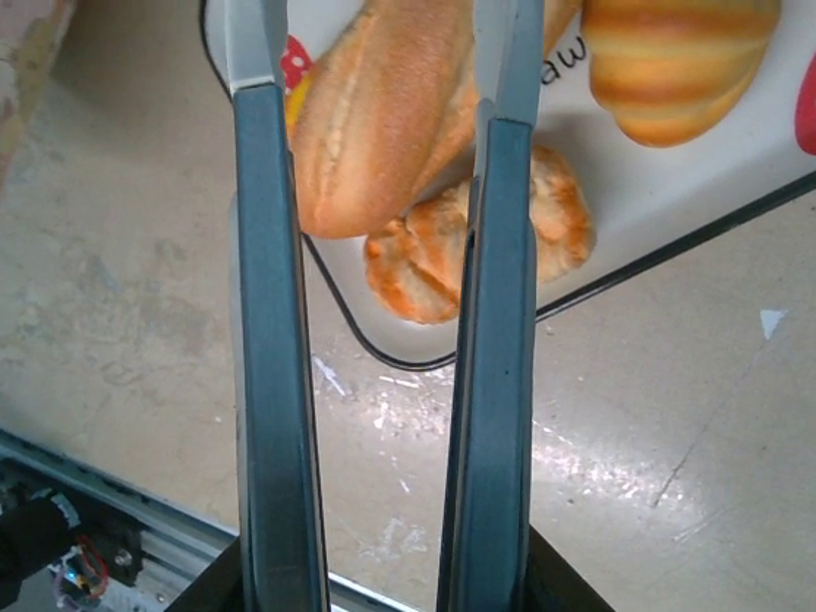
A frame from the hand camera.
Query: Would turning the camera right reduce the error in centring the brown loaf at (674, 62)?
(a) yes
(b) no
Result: (a)
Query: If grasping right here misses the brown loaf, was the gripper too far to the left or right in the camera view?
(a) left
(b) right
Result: (a)
